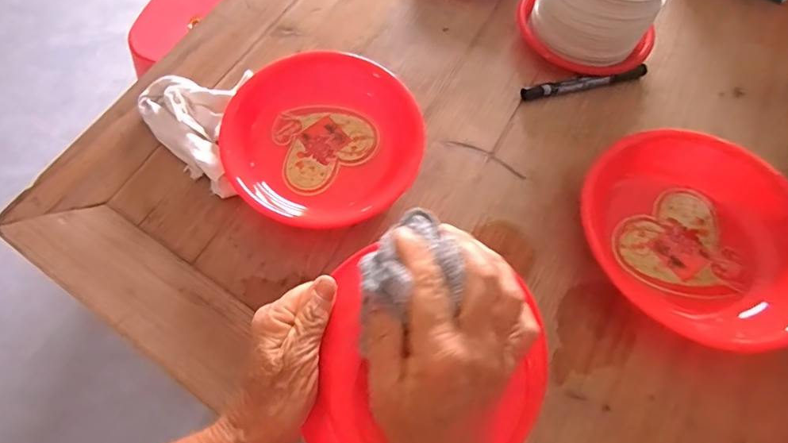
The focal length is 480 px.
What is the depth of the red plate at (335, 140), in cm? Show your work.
Edges: (218, 140), (426, 140)
Physical size across the view ≈ 20.6 cm
Apparent size = 426 - 218 = 208 px
Depth = focal length · physical size / apparent size = 480 · 20.6 / 208 = 47.5 cm
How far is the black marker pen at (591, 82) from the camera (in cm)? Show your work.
Edges: (520, 95), (647, 71)
Physical size across the view ≈ 13.8 cm
Apparent size = √((647 - 520)² + (95 - 71)²) = 129 px
Depth = focal length · physical size / apparent size = 480 · 13.8 / 129 = 51.3 cm
